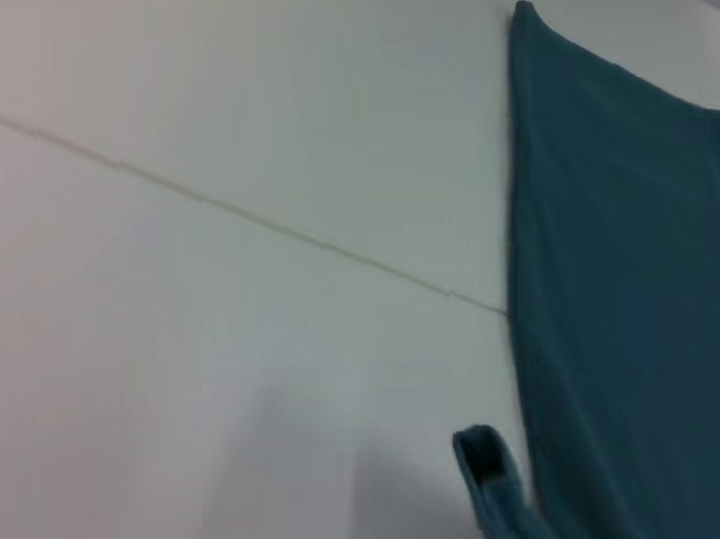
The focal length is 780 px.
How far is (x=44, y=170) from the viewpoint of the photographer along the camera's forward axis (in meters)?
0.285

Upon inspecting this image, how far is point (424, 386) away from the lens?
0.982ft

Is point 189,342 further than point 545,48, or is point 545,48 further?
point 545,48

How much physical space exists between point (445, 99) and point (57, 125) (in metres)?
0.224

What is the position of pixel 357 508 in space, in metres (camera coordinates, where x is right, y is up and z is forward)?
(-0.001, -0.077, 0.253)

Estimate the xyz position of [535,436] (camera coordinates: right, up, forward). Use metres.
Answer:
(0.068, -0.065, 0.308)

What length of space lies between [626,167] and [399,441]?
283 mm

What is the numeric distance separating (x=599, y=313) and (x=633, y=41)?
0.354 meters

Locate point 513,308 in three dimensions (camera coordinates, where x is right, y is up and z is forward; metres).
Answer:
(0.069, -0.017, 0.353)

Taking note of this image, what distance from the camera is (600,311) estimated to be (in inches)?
14.79

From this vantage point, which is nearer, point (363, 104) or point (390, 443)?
point (390, 443)

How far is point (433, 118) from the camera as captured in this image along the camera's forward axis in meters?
0.429

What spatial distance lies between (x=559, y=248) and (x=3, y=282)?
10.13 inches

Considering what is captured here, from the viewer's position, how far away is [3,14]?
0.328 metres

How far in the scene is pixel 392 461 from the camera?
27.1 cm

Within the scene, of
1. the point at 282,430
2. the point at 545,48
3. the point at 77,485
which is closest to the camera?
the point at 77,485

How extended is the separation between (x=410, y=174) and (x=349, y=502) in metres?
0.182

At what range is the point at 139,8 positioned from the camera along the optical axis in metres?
0.374

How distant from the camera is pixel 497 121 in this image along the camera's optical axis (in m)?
0.459

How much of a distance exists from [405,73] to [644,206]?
160 millimetres

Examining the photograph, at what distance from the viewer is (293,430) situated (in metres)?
0.261

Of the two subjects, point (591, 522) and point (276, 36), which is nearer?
point (591, 522)

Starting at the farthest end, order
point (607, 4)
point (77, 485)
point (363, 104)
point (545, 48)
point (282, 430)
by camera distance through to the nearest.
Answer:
point (607, 4) > point (545, 48) > point (363, 104) > point (282, 430) > point (77, 485)
